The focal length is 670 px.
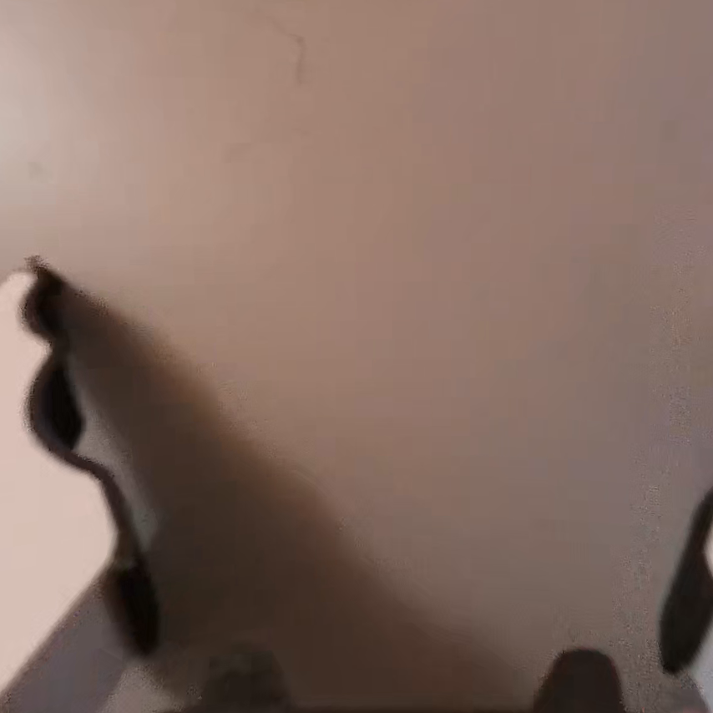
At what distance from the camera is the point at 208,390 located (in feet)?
0.469

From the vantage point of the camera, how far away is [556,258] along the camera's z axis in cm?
14.0

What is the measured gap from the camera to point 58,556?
0.074 meters

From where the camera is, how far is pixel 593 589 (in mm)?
132

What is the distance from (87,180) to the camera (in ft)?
0.491

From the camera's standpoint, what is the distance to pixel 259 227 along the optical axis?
5.73 inches

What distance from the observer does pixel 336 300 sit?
14.3 centimetres

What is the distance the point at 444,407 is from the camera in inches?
5.45

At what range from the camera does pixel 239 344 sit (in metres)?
0.143

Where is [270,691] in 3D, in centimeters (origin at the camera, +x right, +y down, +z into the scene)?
(-0.7, 2.8, 6.1)
